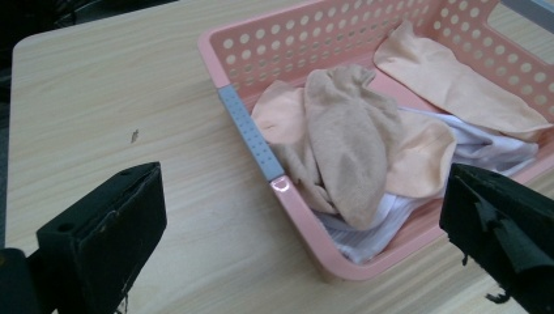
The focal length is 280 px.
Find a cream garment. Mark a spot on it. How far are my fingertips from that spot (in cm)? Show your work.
Where the fingertips would meet: at (301, 175), depth ≈ 11.4 cm
Cream garment: at (412, 58), depth ≈ 32.2 cm
Ahead = object depth - fingertip depth = 32.2 - 11.4 = 20.8 cm
Right of the fingertips ≈ 14.5 cm
Down from the fingertips ≈ -12.0 cm
Total distance = √(ahead² + right² + down²) = √(20.8² + 14.5² + (-12.0)²) = 28.1 cm
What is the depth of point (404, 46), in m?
0.321
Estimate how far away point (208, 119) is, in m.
0.285
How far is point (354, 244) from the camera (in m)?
0.205
